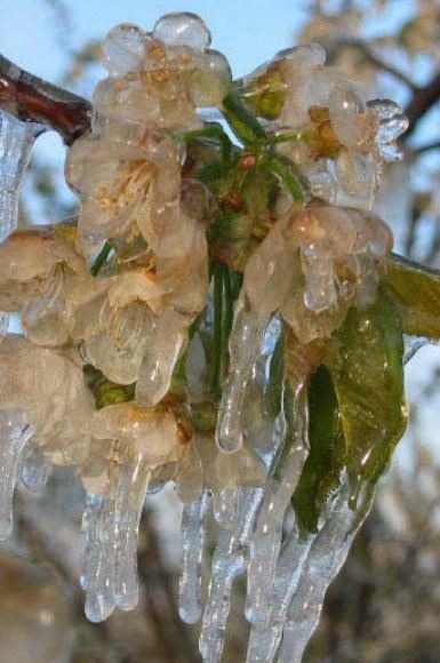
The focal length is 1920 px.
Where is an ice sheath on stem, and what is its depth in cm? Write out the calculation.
Location: (276, 508)
Opposite edges: (250, 622), (301, 384)
Span in the image = √((301 - 250)² + (622 - 384)²) = 243 px
Real span ≈ 5.0 cm
Distance from the camera = focal length · real span / span in the image = 1920 · 5.0 / 243 = 39.5 cm
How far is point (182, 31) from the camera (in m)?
0.403
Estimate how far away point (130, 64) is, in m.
0.398
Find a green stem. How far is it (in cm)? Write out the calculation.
Location: (217, 332)
Opposite edges: (215, 397), (218, 265)
Span in the image = √((218 - 215)² + (397 - 265)²) = 132 px
Real span ≈ 2.7 cm
Distance from the camera = focal length · real span / span in the image = 1920 · 2.7 / 132 = 39.3 cm
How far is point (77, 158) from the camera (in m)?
0.383
